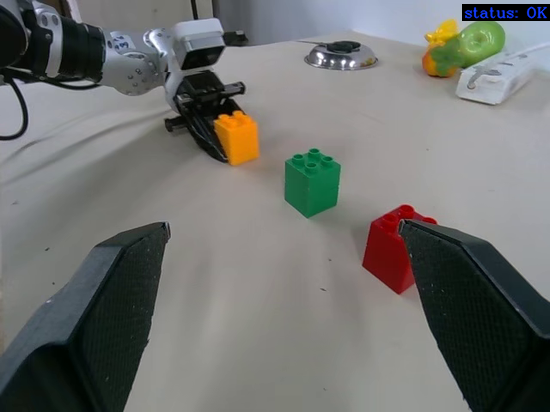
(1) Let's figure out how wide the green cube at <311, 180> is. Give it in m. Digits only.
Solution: 0.044
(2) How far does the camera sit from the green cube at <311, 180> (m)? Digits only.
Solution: 0.252
